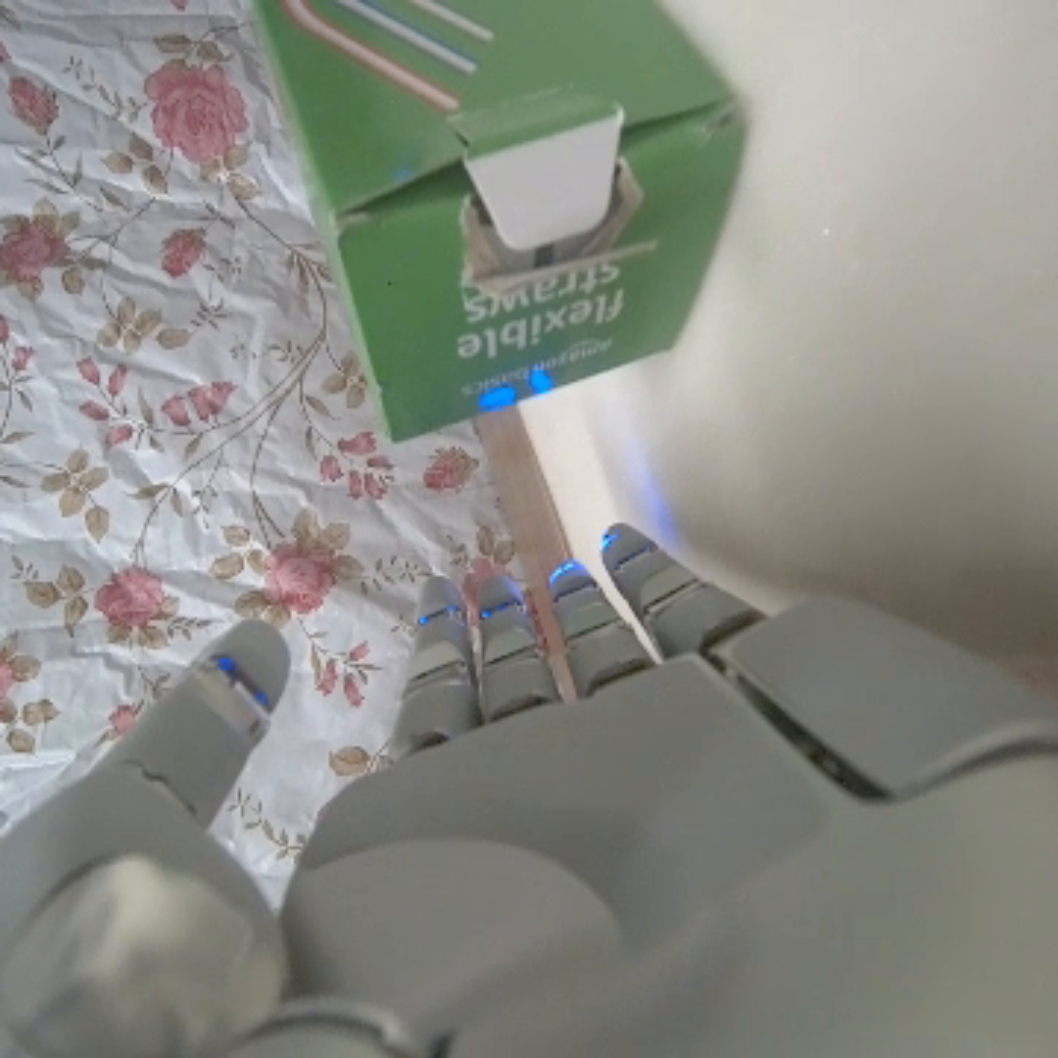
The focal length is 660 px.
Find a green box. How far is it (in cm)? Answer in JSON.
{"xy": [498, 116], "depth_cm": 9.5}
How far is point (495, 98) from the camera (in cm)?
9.9
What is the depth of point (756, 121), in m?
0.10
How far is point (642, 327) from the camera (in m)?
0.12
